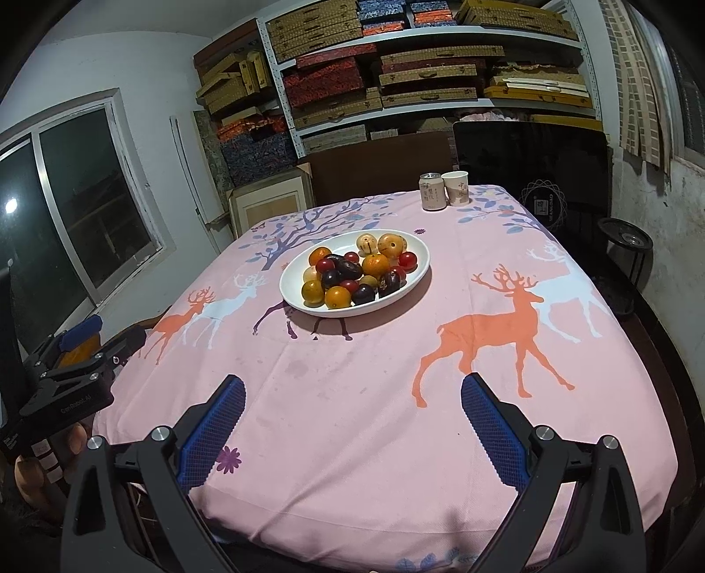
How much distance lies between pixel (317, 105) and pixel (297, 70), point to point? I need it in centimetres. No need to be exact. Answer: approx. 26 centimetres
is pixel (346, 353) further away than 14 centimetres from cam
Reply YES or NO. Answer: YES
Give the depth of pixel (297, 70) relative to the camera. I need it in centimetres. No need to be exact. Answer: approx. 108 centimetres
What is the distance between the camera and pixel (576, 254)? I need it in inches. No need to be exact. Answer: approx. 49 inches
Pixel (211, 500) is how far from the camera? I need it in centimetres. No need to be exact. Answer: approx. 19 centimetres
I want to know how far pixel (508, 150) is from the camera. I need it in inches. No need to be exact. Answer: approx. 43 inches
